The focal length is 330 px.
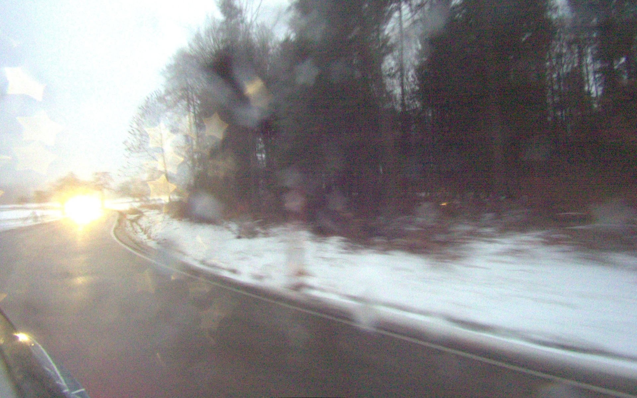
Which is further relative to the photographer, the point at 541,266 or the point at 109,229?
the point at 109,229

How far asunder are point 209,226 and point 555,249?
51.4 feet

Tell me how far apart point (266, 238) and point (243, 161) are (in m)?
10.1

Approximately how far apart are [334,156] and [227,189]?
1035 centimetres

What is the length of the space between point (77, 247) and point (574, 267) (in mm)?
14914

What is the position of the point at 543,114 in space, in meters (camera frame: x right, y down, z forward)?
(12.21, -4.30, 17.54)

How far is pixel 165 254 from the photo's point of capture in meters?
12.0

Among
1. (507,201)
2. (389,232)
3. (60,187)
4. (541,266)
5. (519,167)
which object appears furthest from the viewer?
(60,187)

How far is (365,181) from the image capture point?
15123mm

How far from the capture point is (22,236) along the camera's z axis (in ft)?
55.6

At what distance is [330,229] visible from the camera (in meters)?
14.5

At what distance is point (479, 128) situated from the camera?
1874cm

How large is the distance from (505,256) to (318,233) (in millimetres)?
6816

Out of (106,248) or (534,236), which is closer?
(534,236)

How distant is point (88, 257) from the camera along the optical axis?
398 inches

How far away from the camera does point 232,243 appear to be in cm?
1281

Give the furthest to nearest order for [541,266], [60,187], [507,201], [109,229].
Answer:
[60,187]
[109,229]
[507,201]
[541,266]

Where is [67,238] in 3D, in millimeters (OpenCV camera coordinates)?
(-11270, 1825, 15148)

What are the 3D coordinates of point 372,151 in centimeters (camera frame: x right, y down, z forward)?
(235, -179, 1314)

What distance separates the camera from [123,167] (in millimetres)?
33133

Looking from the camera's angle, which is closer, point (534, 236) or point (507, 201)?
point (534, 236)

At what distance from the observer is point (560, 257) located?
25.5 feet

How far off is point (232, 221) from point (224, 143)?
5.65 metres
